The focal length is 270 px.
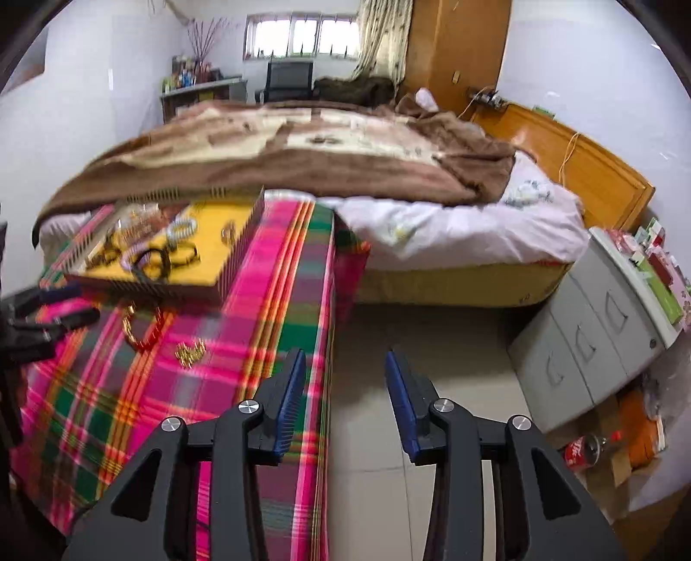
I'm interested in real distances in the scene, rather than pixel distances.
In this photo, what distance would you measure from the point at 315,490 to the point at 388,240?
0.47 m

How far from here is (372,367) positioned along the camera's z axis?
800 millimetres

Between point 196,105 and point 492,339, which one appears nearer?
point 492,339

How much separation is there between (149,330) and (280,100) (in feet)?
8.28

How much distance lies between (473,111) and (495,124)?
0.28 m

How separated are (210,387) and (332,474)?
53.2cm

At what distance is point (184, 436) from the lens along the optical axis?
6.1cm

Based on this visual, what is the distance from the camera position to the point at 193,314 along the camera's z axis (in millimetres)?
269

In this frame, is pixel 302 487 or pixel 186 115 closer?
pixel 302 487

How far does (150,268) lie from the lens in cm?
30.4

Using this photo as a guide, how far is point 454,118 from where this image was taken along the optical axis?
1.21m

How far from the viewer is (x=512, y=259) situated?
592 mm

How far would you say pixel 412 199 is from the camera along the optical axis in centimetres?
63.7

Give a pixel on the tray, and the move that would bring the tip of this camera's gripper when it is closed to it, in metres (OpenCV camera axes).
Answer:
(238, 249), offset (-0.134, -0.088, 0.187)

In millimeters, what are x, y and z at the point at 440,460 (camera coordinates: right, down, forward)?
(30, 52, 65)

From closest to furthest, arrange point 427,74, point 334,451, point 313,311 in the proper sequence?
point 313,311 → point 334,451 → point 427,74

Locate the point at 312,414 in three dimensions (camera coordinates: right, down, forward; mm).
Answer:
(-27, 108, 213)

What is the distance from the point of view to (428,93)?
1.42 meters

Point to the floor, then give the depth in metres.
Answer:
(410, 327), 0.913 metres
